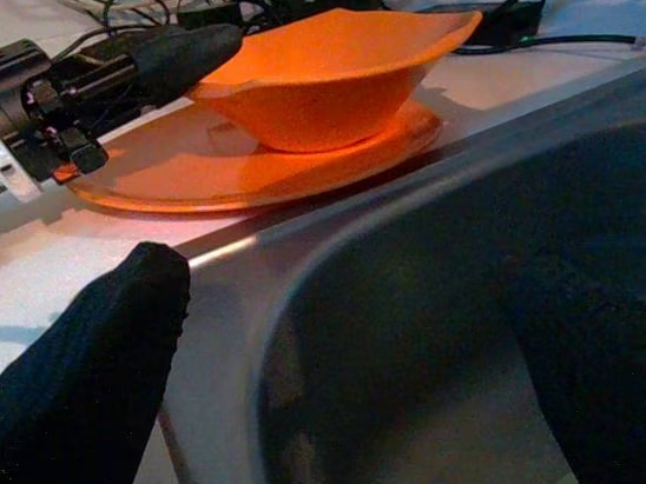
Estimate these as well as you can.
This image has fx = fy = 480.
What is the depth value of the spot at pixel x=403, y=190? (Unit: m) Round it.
0.25m.
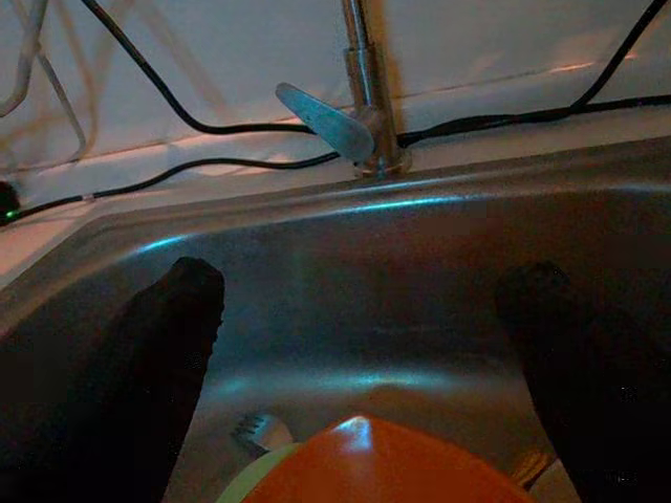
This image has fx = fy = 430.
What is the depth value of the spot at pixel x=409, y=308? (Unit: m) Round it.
0.32m.
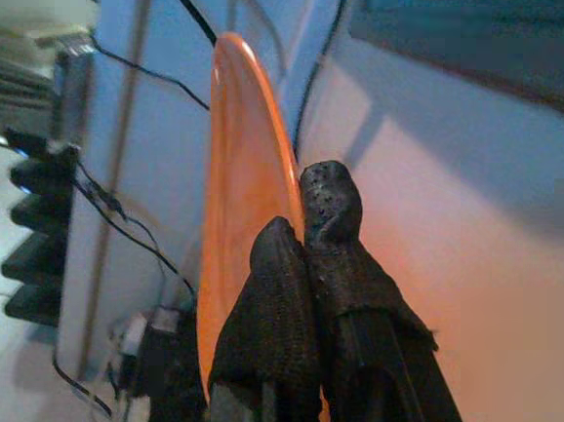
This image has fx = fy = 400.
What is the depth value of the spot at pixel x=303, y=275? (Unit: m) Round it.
0.07m.
